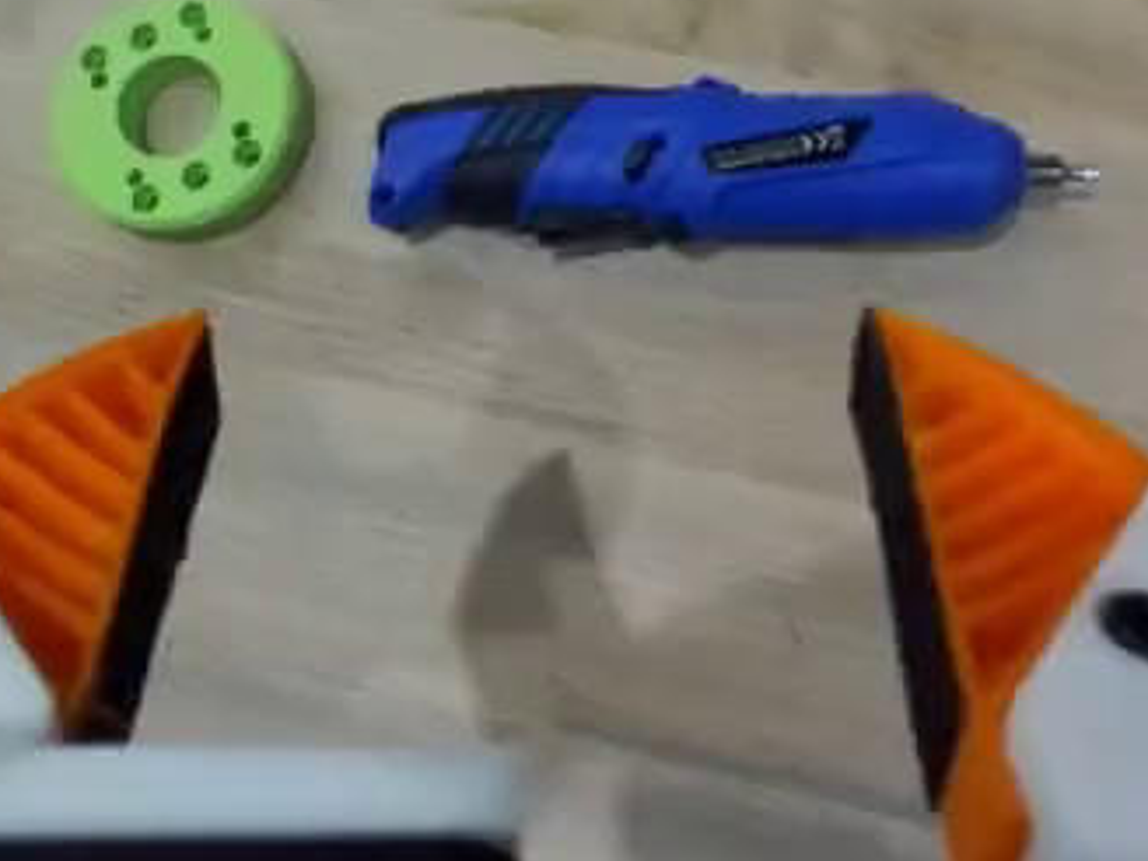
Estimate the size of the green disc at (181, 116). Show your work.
True span ≈ 8.5 cm
Opposite edges: (96, 203), (269, 29)
Span in pixels = sqrt((269 - 96)^2 + (203 - 29)^2) = 245 px
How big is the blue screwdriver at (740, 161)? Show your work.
True span ≈ 22.2 cm
Opposite edges: (375, 165), (1061, 158)
Span in pixels = sqrt((1061 - 375)^2 + (165 - 158)^2) = 686 px
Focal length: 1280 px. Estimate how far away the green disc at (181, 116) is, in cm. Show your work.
Distance = focal length * true span / span in pixels = 1280 * 8.5 / 245 = 44.4 cm
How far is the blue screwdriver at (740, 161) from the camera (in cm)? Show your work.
Distance = focal length * true span / span in pixels = 1280 * 22.2 / 686 = 41.4 cm
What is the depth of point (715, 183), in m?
0.39
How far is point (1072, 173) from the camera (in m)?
0.41
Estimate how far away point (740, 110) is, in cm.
39.7
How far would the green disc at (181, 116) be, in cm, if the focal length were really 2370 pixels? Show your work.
Distance = focal length * true span / span in pixels = 2370 * 8.5 / 245 = 82.2 cm
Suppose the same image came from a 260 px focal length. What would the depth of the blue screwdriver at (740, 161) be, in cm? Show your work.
Distance = focal length * true span / span in pixels = 260 * 22.2 / 686 = 8.4 cm
